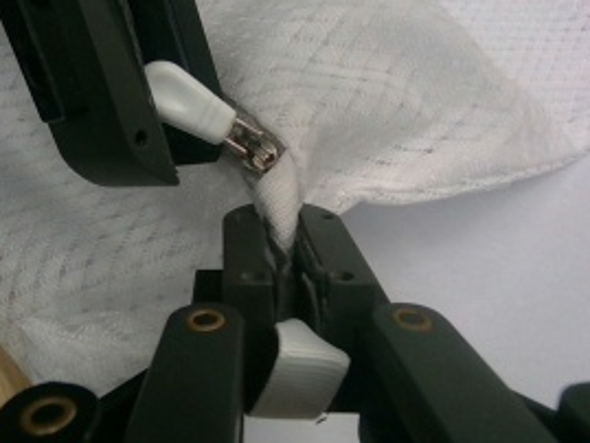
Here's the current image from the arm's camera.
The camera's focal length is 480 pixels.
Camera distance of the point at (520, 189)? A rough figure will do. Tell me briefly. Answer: The camera is 194mm from the point at (520, 189).
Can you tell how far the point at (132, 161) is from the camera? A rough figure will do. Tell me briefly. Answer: Roughly 88mm from the viewpoint.
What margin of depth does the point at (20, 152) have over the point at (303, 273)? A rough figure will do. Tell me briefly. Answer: by 49mm
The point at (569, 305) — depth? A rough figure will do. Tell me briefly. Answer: Maybe 181mm.
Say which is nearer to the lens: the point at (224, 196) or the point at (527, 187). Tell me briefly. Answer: Going with the point at (224, 196).
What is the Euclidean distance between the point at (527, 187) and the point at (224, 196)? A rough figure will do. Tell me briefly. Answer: Estimated: 124mm.
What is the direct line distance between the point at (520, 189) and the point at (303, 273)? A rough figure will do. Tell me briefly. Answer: roughly 137mm
